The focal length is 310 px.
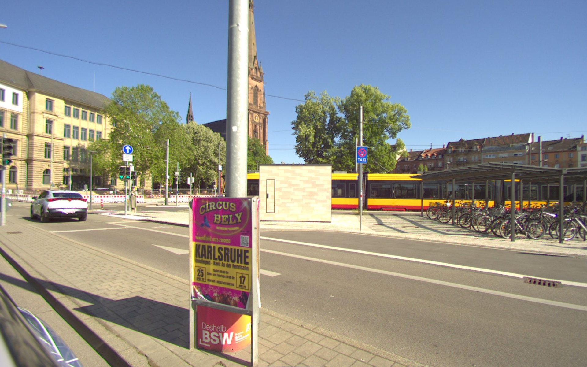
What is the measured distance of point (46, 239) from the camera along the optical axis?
28.8ft

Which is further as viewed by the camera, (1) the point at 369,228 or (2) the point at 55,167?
(2) the point at 55,167

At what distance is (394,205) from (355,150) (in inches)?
1285

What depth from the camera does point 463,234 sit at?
11510 millimetres

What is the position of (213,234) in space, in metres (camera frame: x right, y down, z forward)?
(-2.85, 1.90, 11.50)

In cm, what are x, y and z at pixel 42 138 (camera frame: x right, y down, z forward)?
(-4571, -794, 5665)

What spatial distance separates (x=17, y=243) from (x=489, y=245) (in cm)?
1282

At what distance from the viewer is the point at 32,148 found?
5535 cm

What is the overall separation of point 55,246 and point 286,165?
9973 millimetres

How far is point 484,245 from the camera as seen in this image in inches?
344

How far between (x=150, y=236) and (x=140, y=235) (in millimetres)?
518

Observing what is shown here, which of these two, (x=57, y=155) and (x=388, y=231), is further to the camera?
(x=57, y=155)

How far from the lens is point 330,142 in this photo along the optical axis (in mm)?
52977

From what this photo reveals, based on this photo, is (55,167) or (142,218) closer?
(142,218)

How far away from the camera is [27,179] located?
2191 inches

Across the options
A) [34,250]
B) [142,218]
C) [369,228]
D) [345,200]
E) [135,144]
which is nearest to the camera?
[34,250]

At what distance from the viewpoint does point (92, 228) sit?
13.2 metres

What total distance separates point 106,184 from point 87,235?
225 feet

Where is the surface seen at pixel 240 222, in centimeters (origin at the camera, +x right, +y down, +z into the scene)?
(-255, 204, 1613)

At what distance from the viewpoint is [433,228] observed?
1345 cm

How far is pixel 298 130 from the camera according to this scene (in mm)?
60021

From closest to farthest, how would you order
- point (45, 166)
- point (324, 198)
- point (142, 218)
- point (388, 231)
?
1. point (388, 231)
2. point (324, 198)
3. point (142, 218)
4. point (45, 166)

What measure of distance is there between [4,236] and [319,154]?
52.2m
